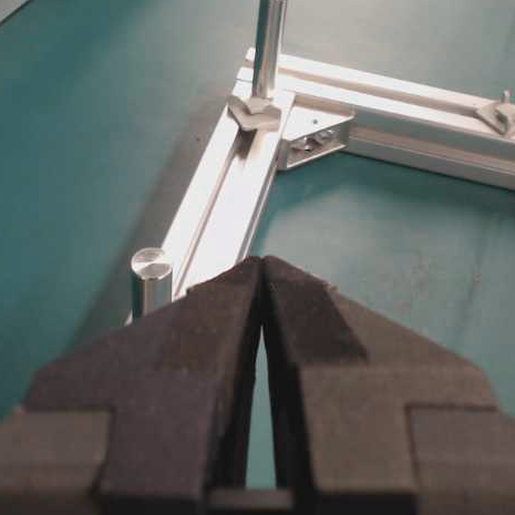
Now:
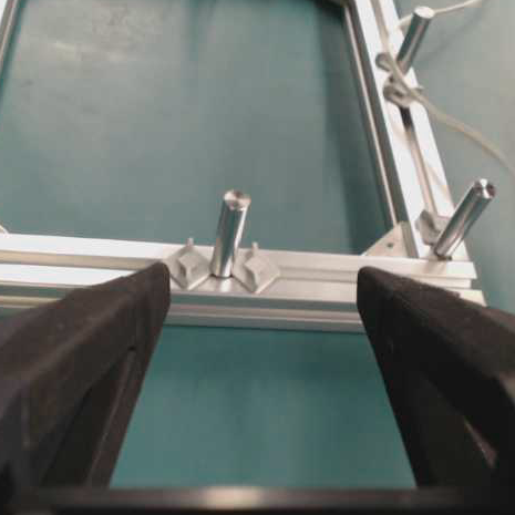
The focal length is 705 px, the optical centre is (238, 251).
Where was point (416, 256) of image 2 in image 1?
out of view
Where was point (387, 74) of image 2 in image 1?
out of view
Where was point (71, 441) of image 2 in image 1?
on the gripper
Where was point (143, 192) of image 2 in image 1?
out of view
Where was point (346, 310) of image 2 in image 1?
out of view
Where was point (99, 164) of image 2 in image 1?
out of view
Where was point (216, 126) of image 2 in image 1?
out of view
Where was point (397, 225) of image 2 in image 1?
out of view
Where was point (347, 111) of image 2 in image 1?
out of view
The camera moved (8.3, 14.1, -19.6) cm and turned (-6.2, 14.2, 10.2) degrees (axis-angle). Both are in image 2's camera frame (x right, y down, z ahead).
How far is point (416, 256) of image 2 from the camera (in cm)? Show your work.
Match in image 1: out of view, so can't triangulate
Estimated depth: about 38.2 cm
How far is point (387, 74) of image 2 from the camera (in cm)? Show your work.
Match in image 1: out of view, so can't triangulate
Estimated depth: about 47.7 cm
